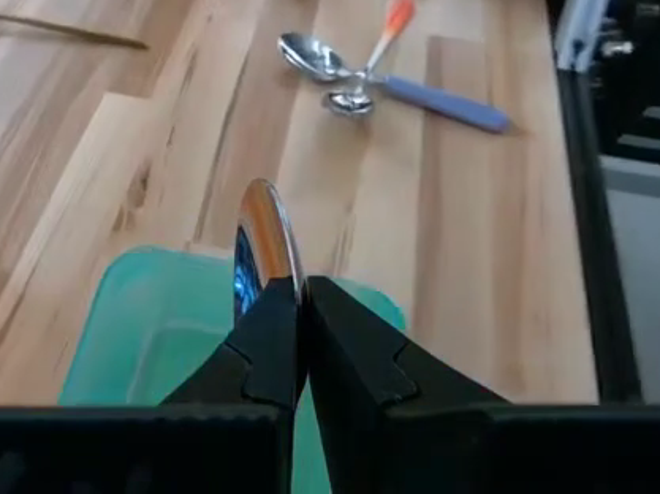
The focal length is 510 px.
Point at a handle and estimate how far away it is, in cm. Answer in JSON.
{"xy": [472, 113], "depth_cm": 34.7}
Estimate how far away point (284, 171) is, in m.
0.325
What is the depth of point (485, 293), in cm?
28.2
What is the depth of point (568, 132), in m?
0.344
